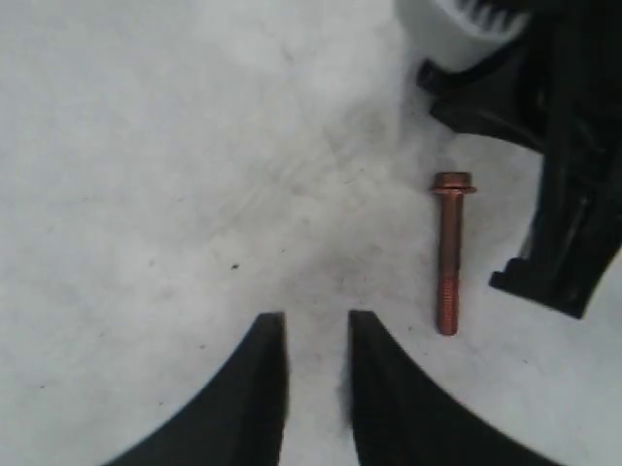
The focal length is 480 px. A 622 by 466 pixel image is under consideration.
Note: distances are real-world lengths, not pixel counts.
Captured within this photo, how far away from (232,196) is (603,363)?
0.217 meters

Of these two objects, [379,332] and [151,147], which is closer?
[379,332]

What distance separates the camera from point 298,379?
8.60 inches

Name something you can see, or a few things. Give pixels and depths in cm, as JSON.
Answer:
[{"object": "copper bolt", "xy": [449, 254], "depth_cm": 23.6}]

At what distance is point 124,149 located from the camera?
20.2 cm

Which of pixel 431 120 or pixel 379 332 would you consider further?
pixel 431 120

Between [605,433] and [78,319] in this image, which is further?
[605,433]

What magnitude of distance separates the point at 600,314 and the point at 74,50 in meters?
0.287

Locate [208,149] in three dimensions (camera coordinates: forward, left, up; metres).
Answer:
(0.210, 0.045, 0.028)

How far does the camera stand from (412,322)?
23.3 centimetres

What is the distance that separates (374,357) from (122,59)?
0.559 ft

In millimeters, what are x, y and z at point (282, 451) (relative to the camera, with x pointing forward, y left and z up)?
(216, 13, -107)

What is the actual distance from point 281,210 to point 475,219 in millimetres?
100

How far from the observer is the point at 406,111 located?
0.769 ft

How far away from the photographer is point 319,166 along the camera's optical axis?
22.3 centimetres

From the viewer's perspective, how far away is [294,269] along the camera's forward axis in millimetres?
219

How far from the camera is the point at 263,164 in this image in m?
0.216

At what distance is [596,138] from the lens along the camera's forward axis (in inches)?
5.77
